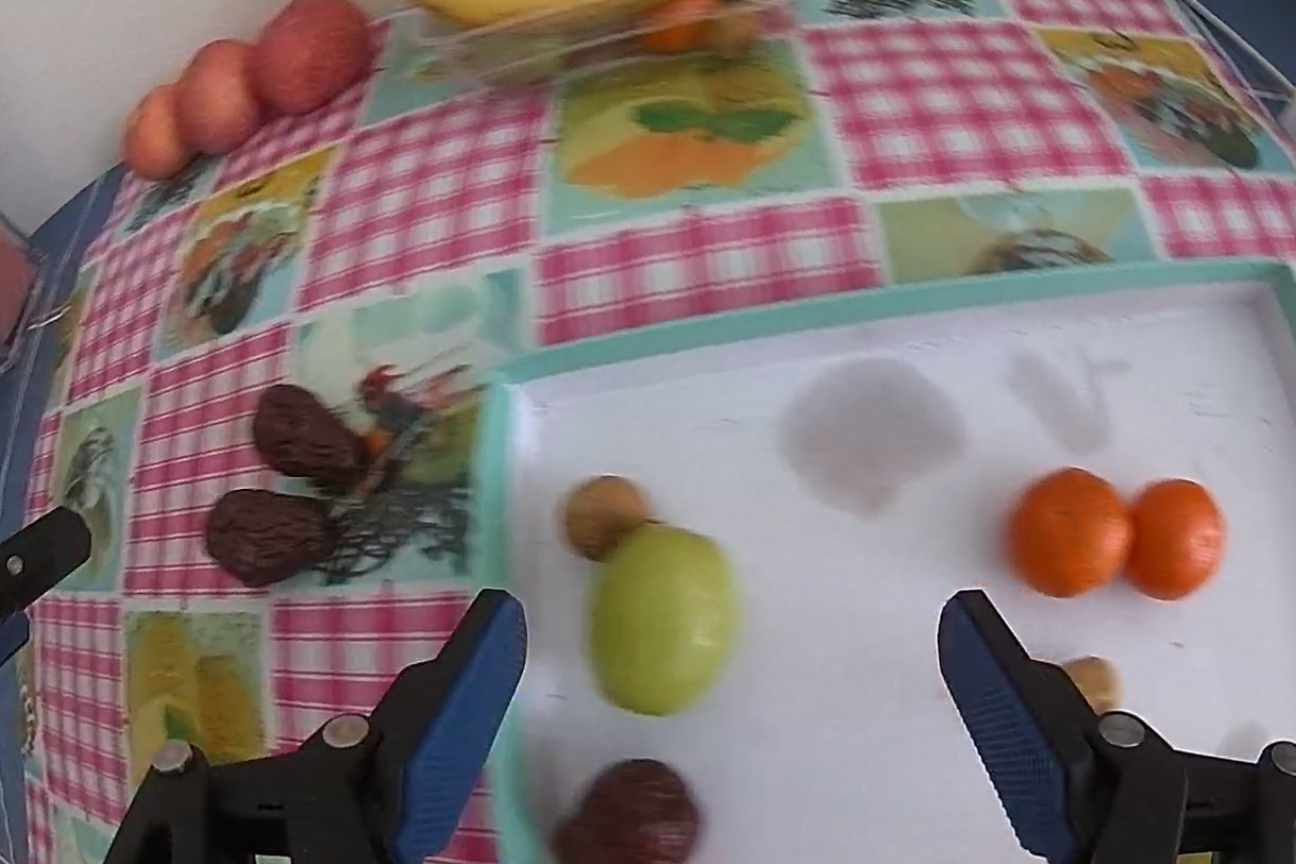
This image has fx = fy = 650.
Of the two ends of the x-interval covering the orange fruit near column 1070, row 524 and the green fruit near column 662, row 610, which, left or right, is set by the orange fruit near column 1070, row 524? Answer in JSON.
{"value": "right"}
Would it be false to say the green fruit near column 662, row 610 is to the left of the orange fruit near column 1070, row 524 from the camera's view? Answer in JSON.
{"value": "no"}
